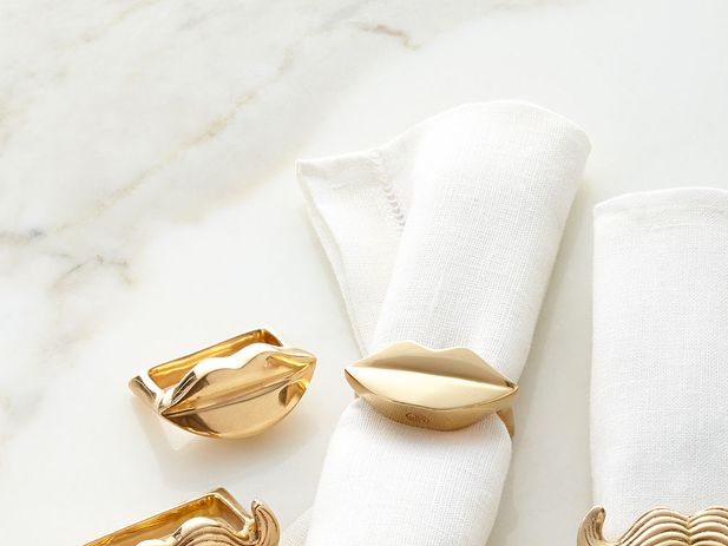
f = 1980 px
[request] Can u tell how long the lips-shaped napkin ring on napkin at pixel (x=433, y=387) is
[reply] 5.3 cm
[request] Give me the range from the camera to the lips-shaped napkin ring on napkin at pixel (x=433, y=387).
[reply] 60.5 cm
